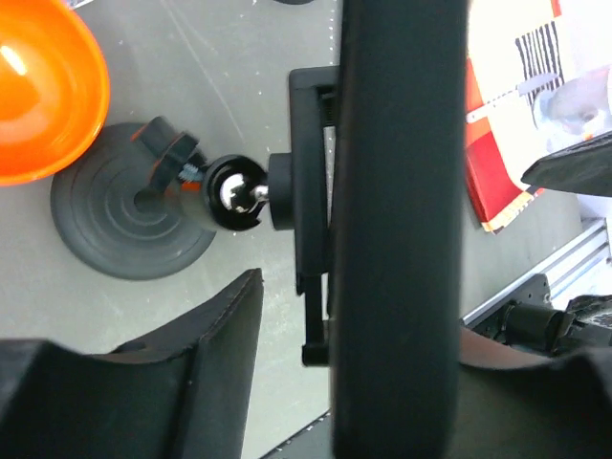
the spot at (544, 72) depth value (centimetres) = 53
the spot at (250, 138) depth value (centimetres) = 31
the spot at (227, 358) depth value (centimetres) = 9
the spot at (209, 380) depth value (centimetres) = 8
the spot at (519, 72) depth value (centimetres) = 50
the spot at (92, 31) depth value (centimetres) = 26
